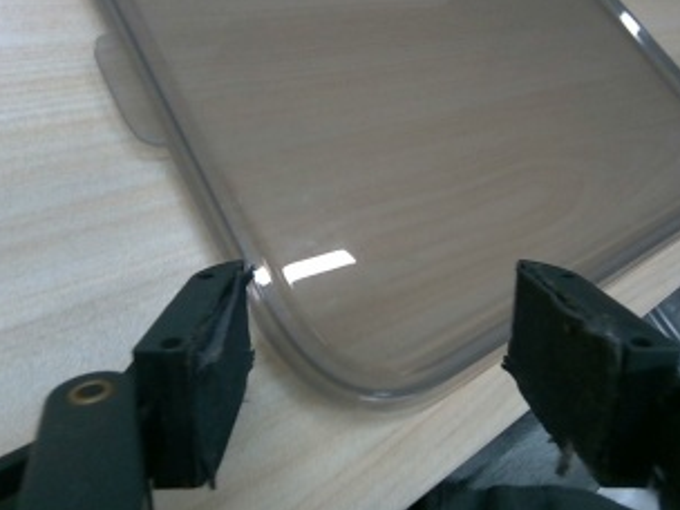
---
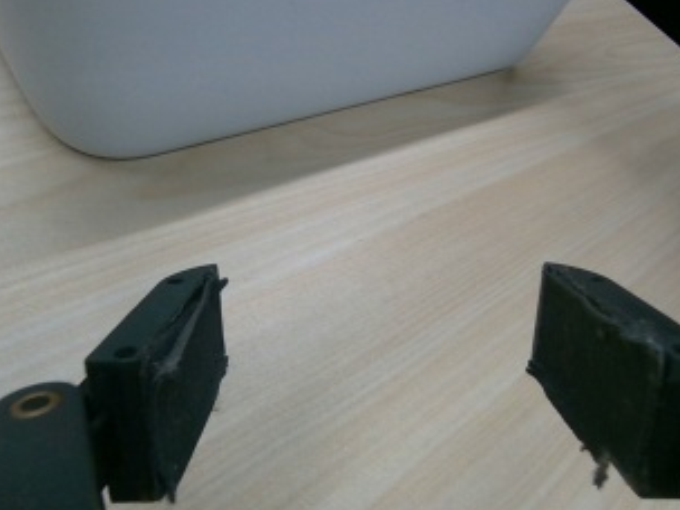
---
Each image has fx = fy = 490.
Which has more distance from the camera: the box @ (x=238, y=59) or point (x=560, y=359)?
box @ (x=238, y=59)
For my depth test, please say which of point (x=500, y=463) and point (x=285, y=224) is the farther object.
point (x=285, y=224)
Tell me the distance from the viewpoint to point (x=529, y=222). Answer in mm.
248
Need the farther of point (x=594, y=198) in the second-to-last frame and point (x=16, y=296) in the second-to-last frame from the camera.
point (x=594, y=198) in the second-to-last frame
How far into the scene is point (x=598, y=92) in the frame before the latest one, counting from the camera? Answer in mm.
265
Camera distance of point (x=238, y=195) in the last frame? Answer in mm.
196
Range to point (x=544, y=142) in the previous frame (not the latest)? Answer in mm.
223
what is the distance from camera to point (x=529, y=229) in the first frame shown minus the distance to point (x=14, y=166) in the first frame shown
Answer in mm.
65
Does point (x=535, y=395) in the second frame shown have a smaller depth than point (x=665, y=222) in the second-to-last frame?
Yes.
